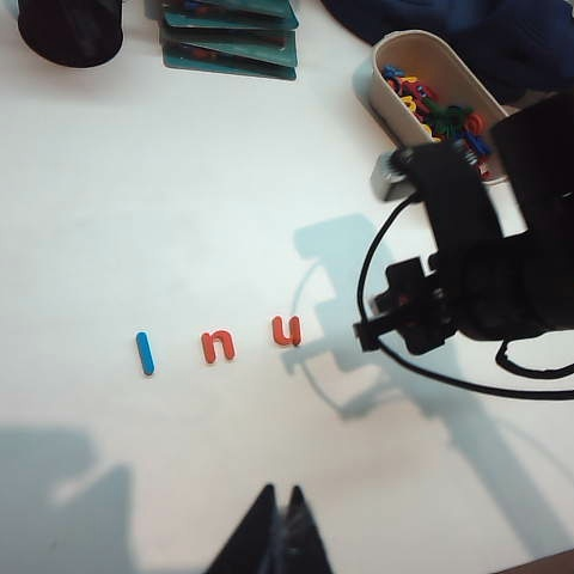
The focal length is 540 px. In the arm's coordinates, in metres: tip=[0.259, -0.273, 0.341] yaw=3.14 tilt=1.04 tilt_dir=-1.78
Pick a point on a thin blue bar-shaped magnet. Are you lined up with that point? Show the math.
Thin blue bar-shaped magnet: at (147, 361)
Spot straight below the gripper: (155, 558)
Error right in the picture: about -0.028 m
Error up in the picture: about 0.126 m
Picture right, in the arm's axes = (cos(yaw), sin(yaw)) = (cos(3.14), sin(3.14)) = (-1.000, 0.002)
Picture up, in the arm's axes = (-sin(yaw), cos(yaw)) = (-0.002, -1.000)
Move = error right * picture right + error up * picture up = -0.028 * (-1.000, 0.002) + 0.126 * (-0.002, -1.000) = (0.028, -0.126) m
Target = tip + move = (0.259, -0.273) + (0.028, -0.126) = (0.287, -0.399) m
Distance to move = sqrt(0.028^2 + (-0.126)^2) = 0.129 m
Lined up (within 0.02 m)? 0.129 >= 0.02, so no
